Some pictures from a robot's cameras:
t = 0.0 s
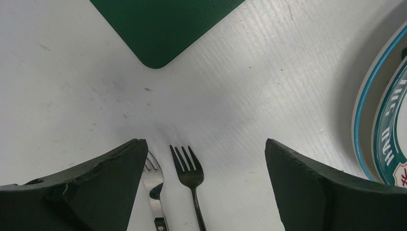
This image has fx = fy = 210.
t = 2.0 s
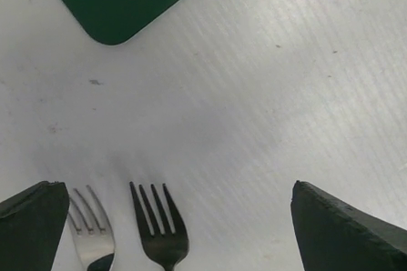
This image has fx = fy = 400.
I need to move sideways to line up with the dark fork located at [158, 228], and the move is 1.2 cm left.
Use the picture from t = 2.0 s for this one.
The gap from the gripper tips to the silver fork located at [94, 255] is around 10.4 cm.
